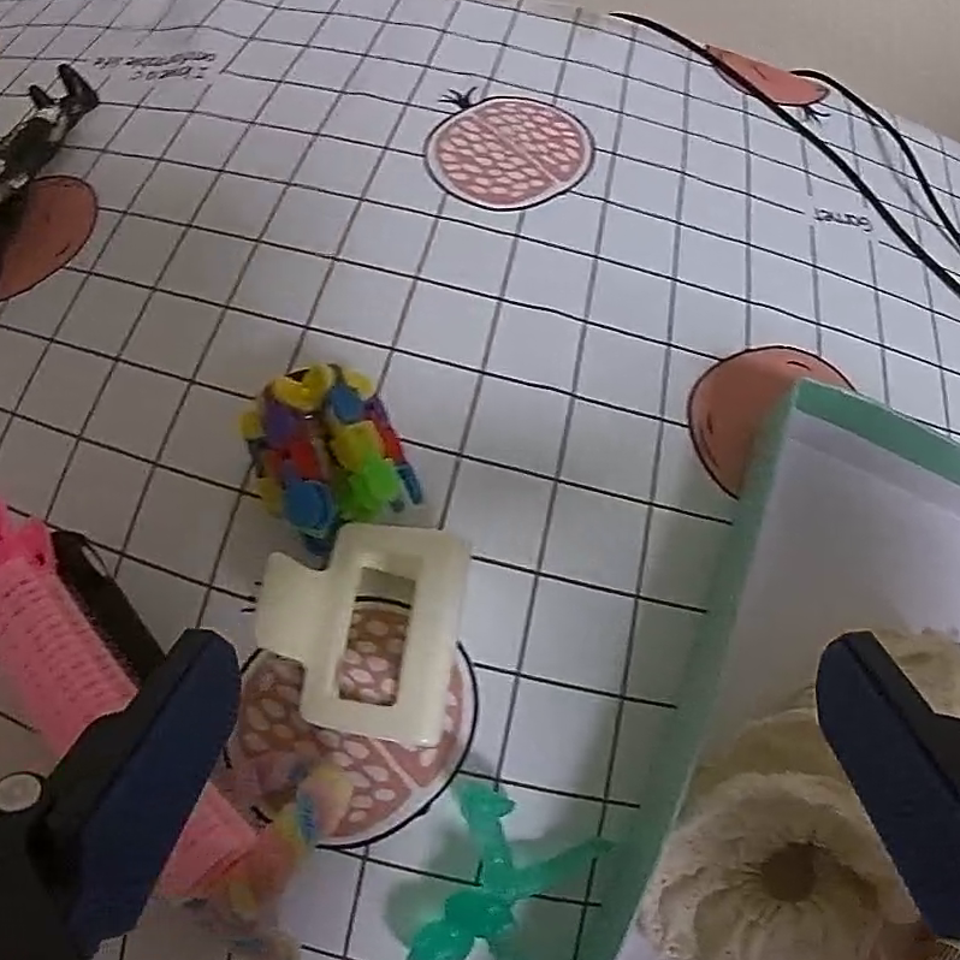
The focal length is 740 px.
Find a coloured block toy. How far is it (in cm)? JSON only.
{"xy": [327, 455], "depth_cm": 18.0}
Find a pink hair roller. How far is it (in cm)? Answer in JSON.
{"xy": [45, 653], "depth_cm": 12.9}
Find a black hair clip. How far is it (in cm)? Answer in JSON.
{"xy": [5, 184], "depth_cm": 20.7}
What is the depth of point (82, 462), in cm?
19.8
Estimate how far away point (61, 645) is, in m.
0.131
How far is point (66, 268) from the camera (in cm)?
22.7
